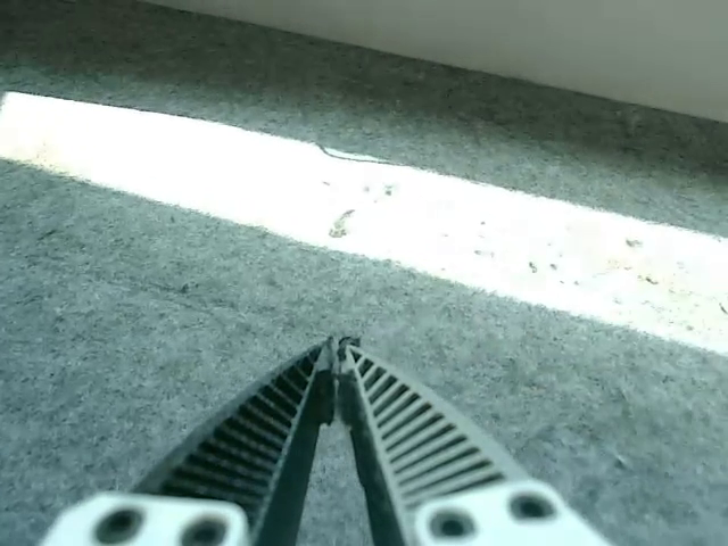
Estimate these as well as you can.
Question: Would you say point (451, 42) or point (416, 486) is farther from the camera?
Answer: Point (451, 42).

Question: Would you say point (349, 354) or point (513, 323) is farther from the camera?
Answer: Point (513, 323).

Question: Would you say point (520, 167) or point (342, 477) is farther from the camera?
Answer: Point (520, 167).

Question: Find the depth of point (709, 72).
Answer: Roughly 16.0in.

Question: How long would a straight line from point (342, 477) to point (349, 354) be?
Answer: Roughly 4.5in.

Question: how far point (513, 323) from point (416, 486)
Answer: Roughly 8.3in.

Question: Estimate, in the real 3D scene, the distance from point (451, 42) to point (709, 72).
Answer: Roughly 8.1in.

